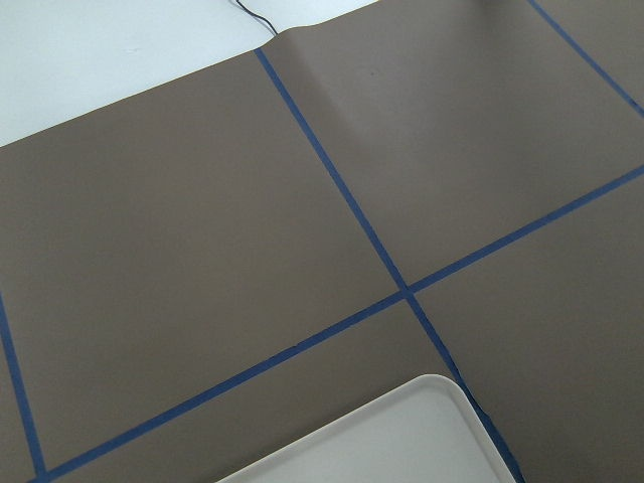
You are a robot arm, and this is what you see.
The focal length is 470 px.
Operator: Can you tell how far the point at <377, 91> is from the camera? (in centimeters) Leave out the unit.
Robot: 61.9
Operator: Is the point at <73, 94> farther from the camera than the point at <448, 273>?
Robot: Yes
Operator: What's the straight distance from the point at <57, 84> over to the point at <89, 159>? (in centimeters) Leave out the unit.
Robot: 27.5
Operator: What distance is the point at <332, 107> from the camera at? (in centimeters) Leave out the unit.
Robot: 60.9
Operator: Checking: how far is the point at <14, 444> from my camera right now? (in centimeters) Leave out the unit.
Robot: 45.1
